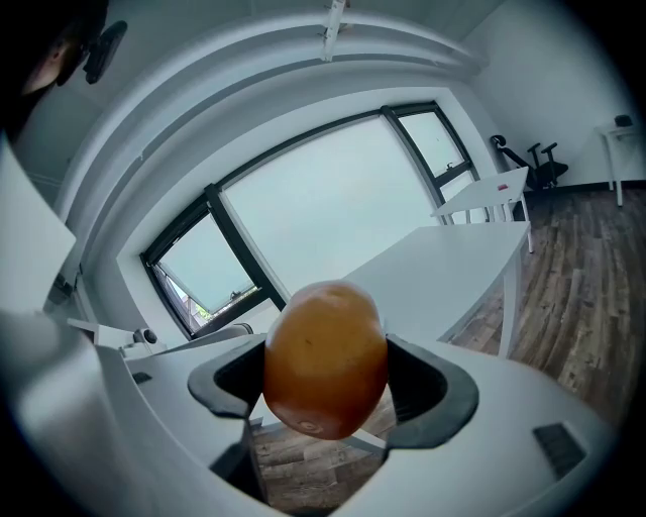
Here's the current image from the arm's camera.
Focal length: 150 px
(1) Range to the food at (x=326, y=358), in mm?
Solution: 67mm
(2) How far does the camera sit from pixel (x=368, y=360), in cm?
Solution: 7.2cm
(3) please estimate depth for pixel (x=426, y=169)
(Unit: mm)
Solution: 1066mm
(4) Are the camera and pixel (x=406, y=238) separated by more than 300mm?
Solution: yes
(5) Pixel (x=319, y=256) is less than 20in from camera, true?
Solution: no
